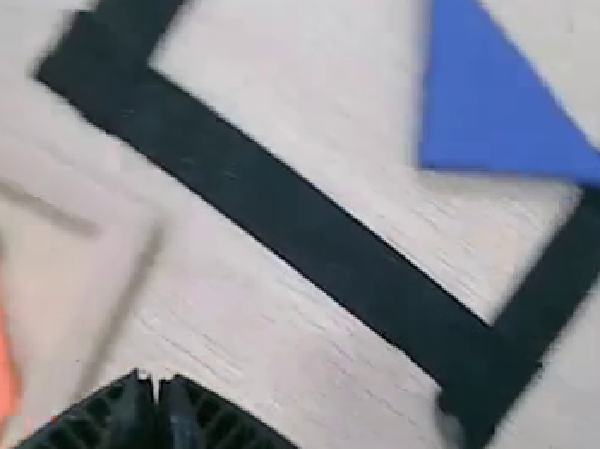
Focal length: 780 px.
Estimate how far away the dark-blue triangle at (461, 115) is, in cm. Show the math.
Physical span ≈ 3.2 cm
Edges: (417, 150), (531, 62)
Span in pixels = √((531 − 417)² + (150 − 62)²) = 144 px
Depth = focal length × physical span / span in pixels = 780 × 3.2 / 144 = 17.3 cm
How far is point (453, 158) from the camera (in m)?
0.178
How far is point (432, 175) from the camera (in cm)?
18.6
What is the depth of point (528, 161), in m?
0.180
